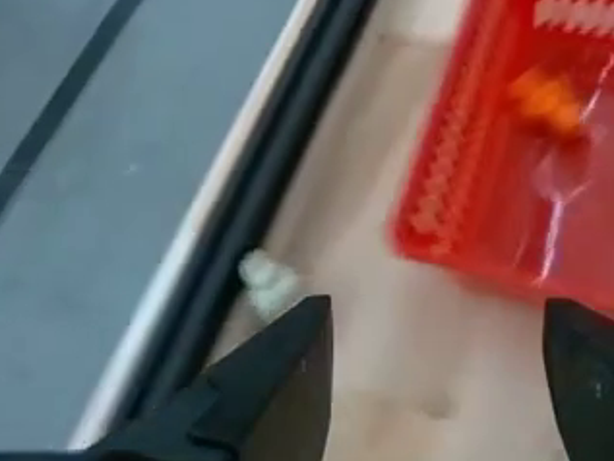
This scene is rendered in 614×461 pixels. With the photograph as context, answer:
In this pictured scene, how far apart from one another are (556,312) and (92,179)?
144.9cm

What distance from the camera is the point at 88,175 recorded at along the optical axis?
1455mm

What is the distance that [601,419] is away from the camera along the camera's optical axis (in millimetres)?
80

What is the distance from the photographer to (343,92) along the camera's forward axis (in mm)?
291

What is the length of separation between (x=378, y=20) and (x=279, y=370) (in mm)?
257

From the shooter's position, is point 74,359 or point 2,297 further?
point 2,297

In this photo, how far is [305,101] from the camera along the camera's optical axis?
0.276 metres

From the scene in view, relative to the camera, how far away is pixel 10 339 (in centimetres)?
134.6

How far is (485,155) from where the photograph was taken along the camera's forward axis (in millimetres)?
250

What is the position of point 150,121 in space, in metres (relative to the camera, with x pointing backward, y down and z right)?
(-1.463, -0.248, -0.349)

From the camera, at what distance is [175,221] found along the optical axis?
1336mm

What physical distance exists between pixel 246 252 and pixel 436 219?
0.273 ft

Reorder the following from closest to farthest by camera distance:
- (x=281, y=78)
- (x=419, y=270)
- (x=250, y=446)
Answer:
(x=250, y=446) < (x=419, y=270) < (x=281, y=78)

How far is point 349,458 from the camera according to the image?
22.7cm

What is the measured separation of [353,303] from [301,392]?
17.0cm

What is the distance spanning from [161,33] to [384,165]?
4.669 ft

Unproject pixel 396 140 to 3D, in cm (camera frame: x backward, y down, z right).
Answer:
(-27.2, -4.0, 3.9)

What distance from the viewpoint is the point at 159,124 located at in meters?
1.452

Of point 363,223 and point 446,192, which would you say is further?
point 363,223

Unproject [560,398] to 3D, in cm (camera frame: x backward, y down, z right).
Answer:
(-9.4, 2.6, 3.9)

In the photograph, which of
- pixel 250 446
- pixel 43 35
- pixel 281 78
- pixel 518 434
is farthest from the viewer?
pixel 43 35

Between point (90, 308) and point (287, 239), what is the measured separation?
1.139m

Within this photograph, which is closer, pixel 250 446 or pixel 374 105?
pixel 250 446
